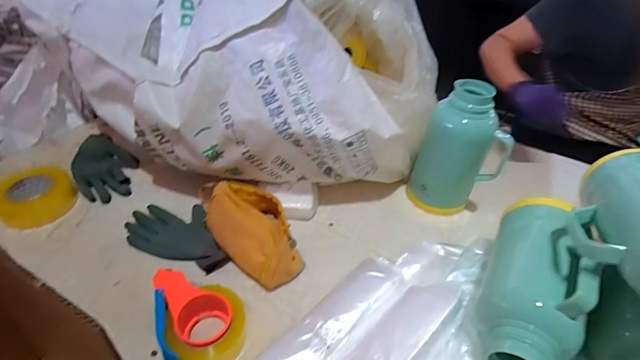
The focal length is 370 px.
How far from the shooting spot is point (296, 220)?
0.742m

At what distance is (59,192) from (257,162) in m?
0.412

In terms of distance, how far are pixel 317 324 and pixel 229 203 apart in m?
0.255

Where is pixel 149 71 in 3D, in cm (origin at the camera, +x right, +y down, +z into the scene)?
(-31.5, -20.0, 67.5)

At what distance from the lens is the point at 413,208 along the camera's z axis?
2.613 ft

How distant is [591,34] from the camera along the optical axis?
105.5 cm

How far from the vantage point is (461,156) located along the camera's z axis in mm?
716

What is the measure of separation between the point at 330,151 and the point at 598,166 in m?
0.416

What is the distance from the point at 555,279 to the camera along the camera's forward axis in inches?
18.77

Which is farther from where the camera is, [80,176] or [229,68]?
[80,176]

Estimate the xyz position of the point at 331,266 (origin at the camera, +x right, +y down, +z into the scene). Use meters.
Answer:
(0.022, 0.159, 0.672)

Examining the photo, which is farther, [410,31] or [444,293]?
[410,31]

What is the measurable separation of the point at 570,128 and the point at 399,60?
1.741 ft

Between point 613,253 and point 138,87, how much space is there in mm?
743

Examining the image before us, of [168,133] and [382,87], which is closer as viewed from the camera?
[168,133]

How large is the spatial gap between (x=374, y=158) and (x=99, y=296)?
1.775ft

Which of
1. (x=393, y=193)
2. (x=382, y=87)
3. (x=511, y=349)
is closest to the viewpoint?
(x=511, y=349)

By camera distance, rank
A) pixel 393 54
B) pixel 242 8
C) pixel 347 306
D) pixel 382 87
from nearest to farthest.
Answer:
pixel 347 306, pixel 242 8, pixel 382 87, pixel 393 54

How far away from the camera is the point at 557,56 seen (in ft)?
3.509

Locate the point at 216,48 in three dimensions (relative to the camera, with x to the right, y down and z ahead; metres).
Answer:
(-0.176, -0.225, 0.623)

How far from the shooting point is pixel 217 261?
2.151 feet

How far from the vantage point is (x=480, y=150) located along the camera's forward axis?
70.6cm

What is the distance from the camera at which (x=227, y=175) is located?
28.28 inches
